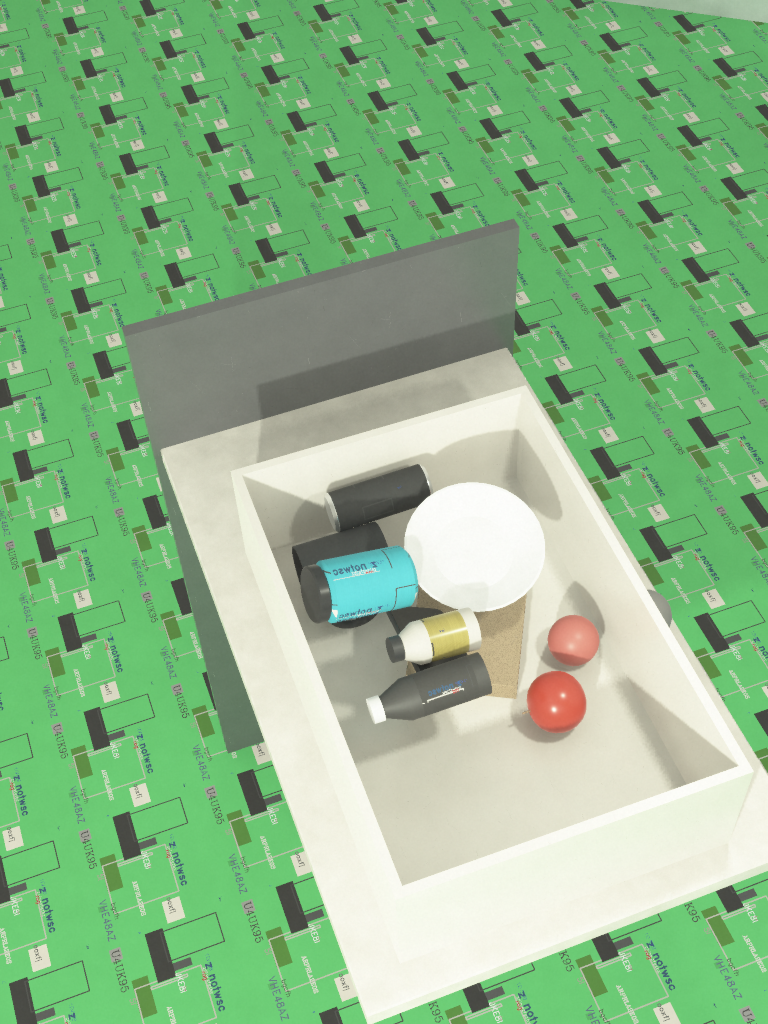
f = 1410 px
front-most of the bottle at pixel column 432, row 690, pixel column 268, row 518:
the bottle at pixel column 432, row 690
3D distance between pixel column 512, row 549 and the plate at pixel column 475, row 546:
0.05 m
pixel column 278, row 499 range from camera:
1.82 m
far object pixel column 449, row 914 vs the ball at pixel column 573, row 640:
the ball at pixel column 573, row 640
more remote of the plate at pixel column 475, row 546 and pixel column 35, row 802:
pixel column 35, row 802
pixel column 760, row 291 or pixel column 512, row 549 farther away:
pixel column 760, row 291
